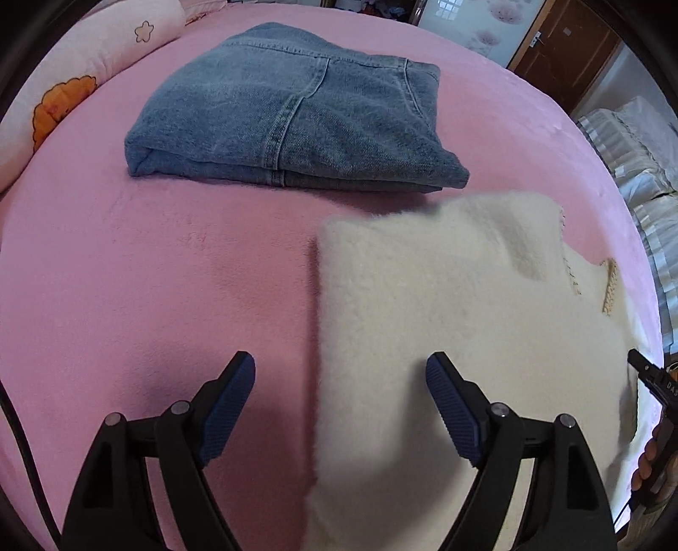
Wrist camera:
How far does the camera sit from point column 533, row 390?
13.7 centimeters.
Point column 262, row 104 — depth?
15.9 centimeters.
Depth to point column 386, row 483, please.
10.1 centimeters.
Could you estimate how far point column 349, row 129 is from the camera?
16.0 centimeters.
How distant is point column 390, row 66 from point column 425, row 370?
30.6 centimeters.
Tell me if point column 425, row 370 is beyond 20 centimeters from the camera.
No.
how far between point column 533, row 390 and point column 386, row 483
12.3 centimeters.
